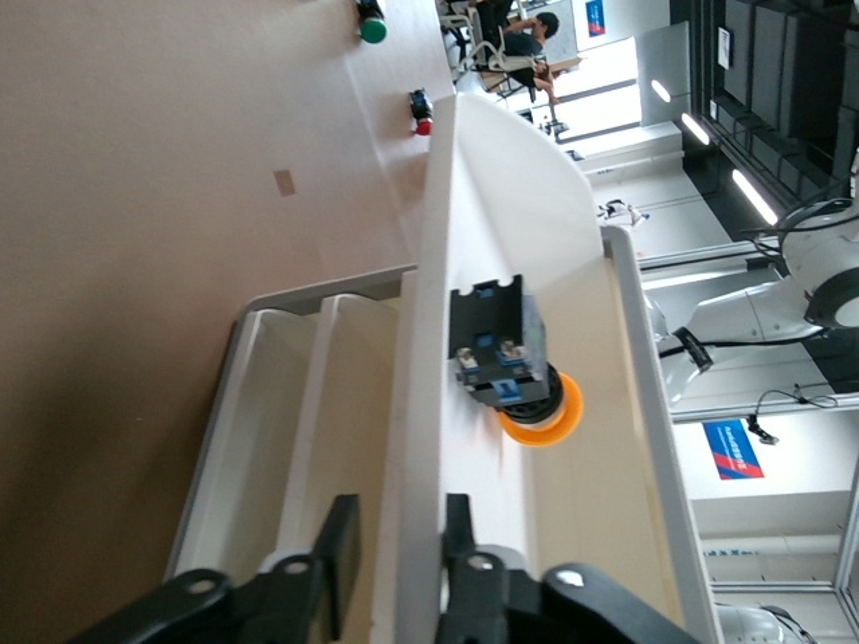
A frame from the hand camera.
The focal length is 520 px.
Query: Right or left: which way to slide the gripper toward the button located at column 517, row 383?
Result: Going by the photo, right.
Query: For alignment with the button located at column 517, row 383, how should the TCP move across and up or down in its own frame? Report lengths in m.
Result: The gripper should go 0.044 metres to the right and 0.036 metres up.
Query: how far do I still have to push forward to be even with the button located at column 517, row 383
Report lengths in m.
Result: 0.047 metres along the approach axis.
